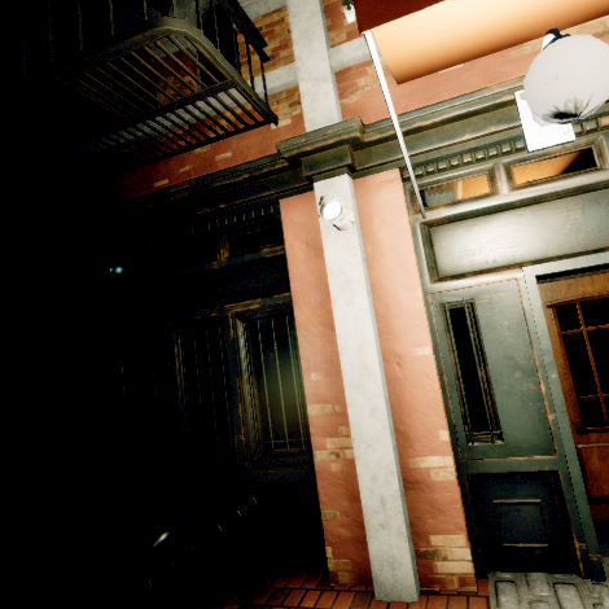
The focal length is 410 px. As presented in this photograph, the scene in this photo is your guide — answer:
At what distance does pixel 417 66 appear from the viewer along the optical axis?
9.00 feet

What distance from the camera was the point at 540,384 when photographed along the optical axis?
2930 millimetres

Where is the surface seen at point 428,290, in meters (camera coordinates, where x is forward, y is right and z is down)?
(3.24, 0.99, -0.12)

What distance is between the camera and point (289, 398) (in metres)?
3.80

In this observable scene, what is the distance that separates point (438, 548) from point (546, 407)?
1.25m

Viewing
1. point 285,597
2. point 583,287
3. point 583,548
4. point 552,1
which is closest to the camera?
point 552,1

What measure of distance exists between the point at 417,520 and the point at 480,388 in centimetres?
107

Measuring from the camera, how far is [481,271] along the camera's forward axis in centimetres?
315

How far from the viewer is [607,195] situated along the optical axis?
2.88 meters

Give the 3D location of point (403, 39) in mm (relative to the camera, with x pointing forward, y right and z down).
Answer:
(2037, 516, -1376)

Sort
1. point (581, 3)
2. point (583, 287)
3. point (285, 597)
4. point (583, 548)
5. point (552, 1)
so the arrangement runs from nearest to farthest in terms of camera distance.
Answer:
point (552, 1) < point (581, 3) < point (583, 548) < point (285, 597) < point (583, 287)

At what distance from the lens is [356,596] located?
3097 mm

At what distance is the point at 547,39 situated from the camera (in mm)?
1601

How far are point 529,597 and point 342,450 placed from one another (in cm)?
147

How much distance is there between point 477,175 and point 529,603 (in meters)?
2.93

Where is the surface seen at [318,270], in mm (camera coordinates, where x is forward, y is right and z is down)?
(3452, 122, -300)

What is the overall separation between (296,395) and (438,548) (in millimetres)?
1527

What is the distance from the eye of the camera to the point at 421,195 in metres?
3.34

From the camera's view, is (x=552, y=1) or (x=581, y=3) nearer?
(x=552, y=1)

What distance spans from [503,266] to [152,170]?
11.1 feet

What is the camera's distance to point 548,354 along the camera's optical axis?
2892 millimetres

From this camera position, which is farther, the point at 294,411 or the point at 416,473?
the point at 294,411

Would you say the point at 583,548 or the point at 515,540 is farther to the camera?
the point at 515,540
